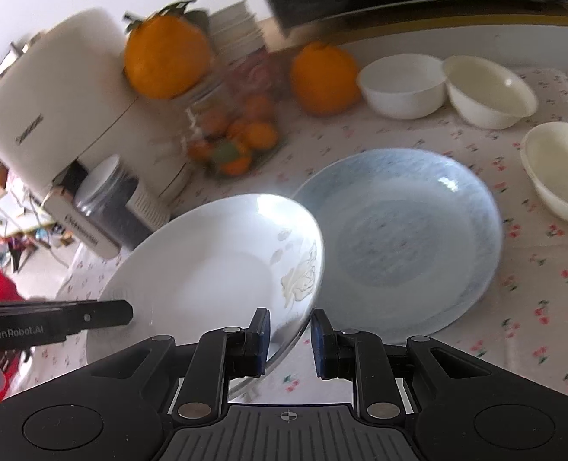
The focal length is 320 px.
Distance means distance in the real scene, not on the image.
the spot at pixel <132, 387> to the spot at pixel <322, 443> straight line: 0.042 metres
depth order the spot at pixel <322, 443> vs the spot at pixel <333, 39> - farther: the spot at pixel <333, 39>
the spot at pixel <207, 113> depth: 0.349 metres
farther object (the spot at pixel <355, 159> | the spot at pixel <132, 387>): the spot at pixel <355, 159>
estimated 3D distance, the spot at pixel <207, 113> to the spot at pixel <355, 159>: 0.181 metres
